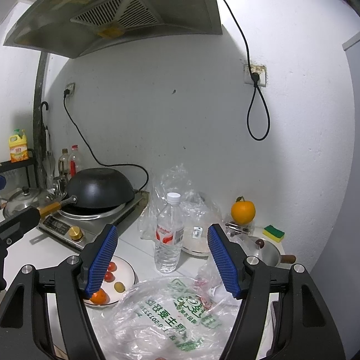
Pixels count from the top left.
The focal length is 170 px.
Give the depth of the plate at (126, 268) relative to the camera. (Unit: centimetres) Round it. 39
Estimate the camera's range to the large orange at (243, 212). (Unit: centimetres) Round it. 58
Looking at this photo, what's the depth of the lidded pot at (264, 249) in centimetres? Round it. 44
